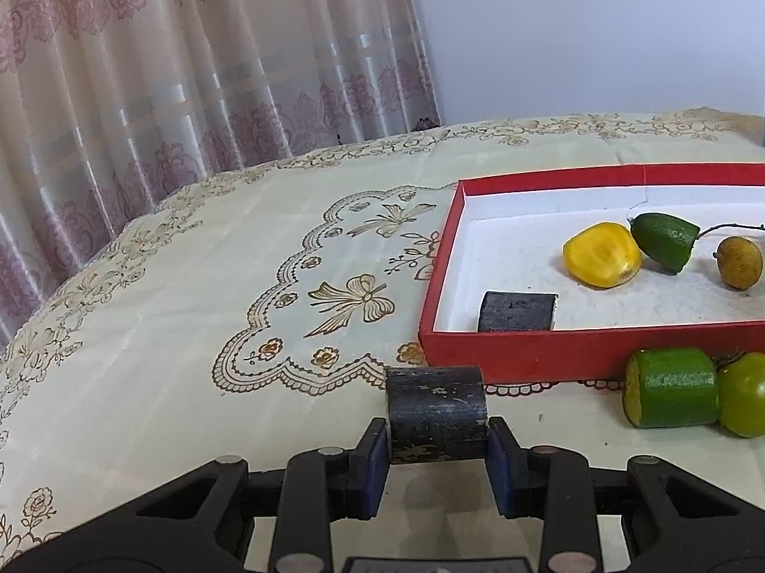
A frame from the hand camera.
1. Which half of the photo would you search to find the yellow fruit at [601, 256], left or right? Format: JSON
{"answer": "right"}
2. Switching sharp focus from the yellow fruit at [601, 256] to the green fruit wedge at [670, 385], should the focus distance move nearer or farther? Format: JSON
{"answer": "nearer"}
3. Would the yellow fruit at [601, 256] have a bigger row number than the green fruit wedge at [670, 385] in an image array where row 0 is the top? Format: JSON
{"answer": "no"}
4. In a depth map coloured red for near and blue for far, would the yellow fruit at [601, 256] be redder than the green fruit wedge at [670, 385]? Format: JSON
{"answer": "no"}
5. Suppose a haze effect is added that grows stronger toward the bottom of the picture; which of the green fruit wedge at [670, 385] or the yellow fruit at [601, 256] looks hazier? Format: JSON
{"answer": "the green fruit wedge"}
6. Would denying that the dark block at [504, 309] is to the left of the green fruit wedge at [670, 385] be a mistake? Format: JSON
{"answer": "yes"}
